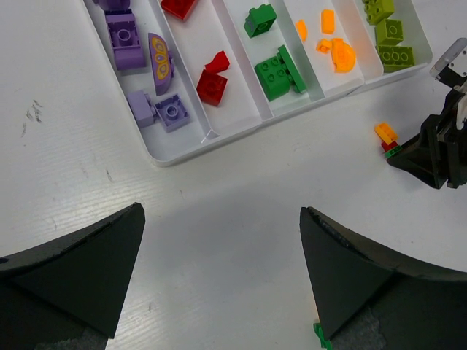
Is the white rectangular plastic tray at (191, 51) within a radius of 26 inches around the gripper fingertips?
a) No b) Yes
b)
